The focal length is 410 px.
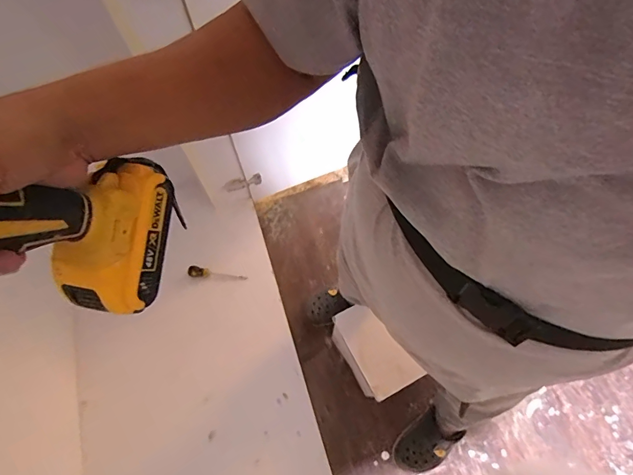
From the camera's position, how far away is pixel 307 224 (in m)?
1.402

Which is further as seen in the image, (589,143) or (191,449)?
(191,449)

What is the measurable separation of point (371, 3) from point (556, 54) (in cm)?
10.2

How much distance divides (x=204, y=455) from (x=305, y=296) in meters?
0.484

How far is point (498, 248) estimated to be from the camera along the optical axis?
247 mm

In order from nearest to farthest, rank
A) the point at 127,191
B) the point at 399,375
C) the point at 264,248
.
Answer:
the point at 127,191
the point at 399,375
the point at 264,248

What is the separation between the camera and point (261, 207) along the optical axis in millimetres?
1424

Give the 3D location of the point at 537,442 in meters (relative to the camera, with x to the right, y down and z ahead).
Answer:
(0.621, 0.568, 1.168)

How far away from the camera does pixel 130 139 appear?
1.030ft

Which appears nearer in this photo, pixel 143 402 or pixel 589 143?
pixel 589 143

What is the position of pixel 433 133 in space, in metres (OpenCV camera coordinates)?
(0.071, -0.063, 0.241)

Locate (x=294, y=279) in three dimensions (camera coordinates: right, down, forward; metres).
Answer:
(-0.067, 0.128, 1.292)

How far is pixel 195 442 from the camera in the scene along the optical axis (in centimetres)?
110.3

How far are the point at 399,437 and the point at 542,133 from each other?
1.137 meters

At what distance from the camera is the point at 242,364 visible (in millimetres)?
1170

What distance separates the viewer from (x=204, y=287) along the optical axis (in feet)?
4.030

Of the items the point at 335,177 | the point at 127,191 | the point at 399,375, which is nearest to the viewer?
the point at 127,191

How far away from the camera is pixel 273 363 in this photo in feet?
3.863

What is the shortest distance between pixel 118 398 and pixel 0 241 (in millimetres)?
1005

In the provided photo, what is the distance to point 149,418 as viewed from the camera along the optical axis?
1.114 m

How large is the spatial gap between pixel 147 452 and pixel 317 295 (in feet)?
1.928

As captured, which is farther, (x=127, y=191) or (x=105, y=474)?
(x=105, y=474)

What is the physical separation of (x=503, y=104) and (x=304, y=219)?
4.038 feet
